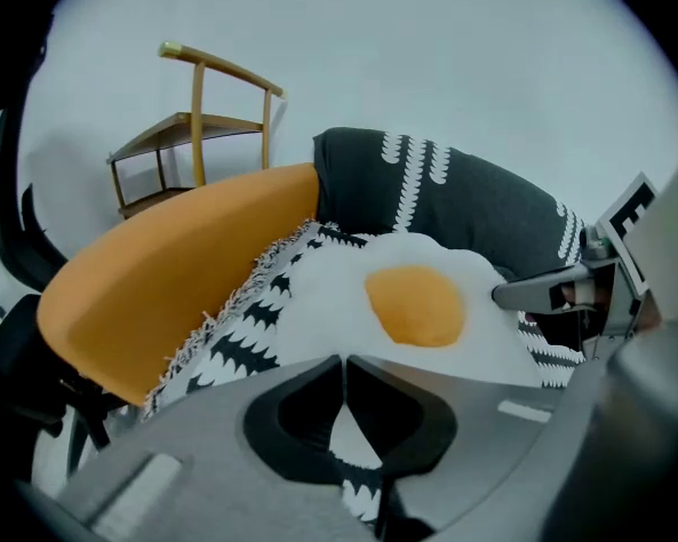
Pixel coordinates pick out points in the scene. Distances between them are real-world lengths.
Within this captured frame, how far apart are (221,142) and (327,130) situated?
1.531ft

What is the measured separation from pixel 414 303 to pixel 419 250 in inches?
4.02

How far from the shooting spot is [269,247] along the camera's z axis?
0.303 metres

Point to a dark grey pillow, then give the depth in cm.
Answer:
(468,200), 37.3 cm

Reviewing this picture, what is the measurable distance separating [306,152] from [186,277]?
508mm

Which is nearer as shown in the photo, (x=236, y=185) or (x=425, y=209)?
(x=236, y=185)

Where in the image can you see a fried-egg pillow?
[415, 305]

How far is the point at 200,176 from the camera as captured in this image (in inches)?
10.27

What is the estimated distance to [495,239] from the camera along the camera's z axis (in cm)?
38.7

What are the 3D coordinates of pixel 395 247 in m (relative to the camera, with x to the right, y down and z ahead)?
(0.079, -0.034, 0.236)

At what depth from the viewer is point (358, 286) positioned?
16.7cm

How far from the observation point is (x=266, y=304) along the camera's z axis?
240mm

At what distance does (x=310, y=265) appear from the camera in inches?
7.15

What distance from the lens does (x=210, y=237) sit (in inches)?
7.28

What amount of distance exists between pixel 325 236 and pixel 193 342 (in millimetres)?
323

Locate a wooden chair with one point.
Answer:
(194, 132)

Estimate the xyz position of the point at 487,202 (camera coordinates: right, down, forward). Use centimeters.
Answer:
(39.9, -18.7, 35.9)

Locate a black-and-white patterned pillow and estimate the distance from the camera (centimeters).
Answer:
(239, 337), 19.4 centimeters

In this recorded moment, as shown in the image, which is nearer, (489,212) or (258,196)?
(258,196)

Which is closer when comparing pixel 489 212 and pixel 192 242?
pixel 192 242

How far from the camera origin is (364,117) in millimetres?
395
